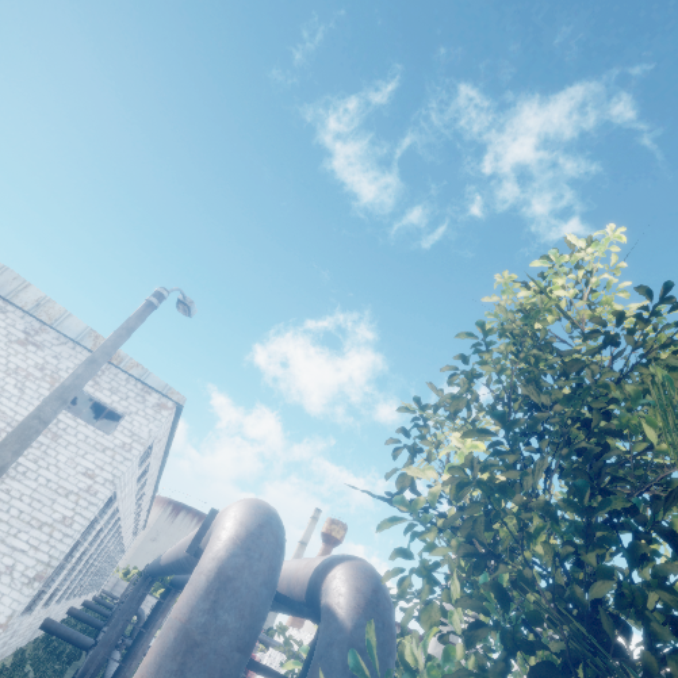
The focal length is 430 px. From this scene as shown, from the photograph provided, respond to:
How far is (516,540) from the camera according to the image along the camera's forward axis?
159 centimetres

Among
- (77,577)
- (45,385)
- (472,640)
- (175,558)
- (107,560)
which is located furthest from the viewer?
(107,560)

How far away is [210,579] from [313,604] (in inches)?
56.0

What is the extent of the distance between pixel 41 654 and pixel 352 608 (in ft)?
83.9

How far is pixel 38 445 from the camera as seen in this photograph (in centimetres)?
1702

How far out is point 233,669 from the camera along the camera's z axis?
2.53 metres

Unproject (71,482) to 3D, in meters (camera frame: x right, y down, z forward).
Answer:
(-10.35, 5.62, 16.88)

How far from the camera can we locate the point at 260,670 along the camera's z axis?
10.8 feet

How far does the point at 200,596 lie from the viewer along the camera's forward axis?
2668 millimetres

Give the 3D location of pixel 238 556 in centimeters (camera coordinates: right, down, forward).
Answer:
(-67, 147, 287)

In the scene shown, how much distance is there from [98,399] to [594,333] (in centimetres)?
1978

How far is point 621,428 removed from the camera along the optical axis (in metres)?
3.16

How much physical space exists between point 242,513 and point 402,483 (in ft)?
4.25

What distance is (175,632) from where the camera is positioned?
8.35 feet

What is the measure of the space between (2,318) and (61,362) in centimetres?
299

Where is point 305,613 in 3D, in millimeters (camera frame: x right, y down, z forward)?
(-278, 2332, 3587)

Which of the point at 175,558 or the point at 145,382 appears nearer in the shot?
the point at 175,558

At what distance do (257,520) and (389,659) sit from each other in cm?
132

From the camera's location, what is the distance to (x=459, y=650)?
1830mm

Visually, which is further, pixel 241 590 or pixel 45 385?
pixel 45 385

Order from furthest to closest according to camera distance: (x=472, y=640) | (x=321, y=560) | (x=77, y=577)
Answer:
(x=77, y=577) → (x=321, y=560) → (x=472, y=640)

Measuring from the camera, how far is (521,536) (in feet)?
5.24

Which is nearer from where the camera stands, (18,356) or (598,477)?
(598,477)
